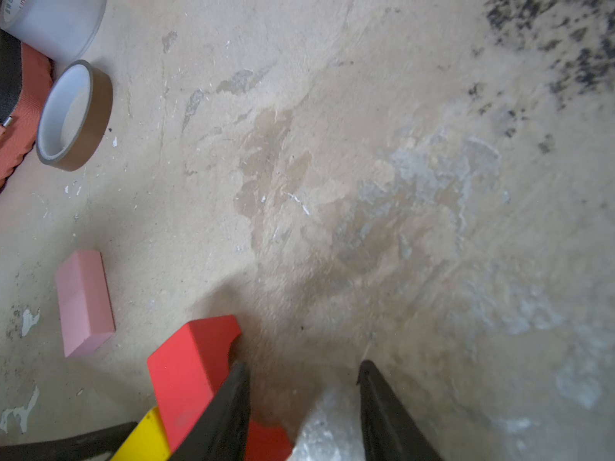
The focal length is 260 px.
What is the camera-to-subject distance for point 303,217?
0.124m

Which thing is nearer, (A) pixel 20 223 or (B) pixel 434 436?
(B) pixel 434 436

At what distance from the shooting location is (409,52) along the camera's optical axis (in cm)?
11.6

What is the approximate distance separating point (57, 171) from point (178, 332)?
247 millimetres

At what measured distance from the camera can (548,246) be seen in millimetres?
86

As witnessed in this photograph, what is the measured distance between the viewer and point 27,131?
0.255m

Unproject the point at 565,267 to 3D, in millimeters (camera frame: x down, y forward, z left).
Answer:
(11, 83, -81)

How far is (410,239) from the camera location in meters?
0.103

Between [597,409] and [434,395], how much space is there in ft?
0.137

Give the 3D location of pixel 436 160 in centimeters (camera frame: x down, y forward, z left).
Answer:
(-2.6, 10.4, -5.1)

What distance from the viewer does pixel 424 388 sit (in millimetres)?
93

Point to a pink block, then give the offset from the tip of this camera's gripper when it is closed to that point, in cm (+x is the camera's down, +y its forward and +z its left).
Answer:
[83, 304], offset (-0.6, 6.8, 14.0)

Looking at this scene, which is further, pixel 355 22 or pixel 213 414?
pixel 355 22

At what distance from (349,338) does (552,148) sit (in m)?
0.095

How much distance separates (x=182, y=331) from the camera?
10.4cm

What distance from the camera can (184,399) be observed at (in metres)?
0.098

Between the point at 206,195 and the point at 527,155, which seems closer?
the point at 527,155

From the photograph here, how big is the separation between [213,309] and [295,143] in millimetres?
92
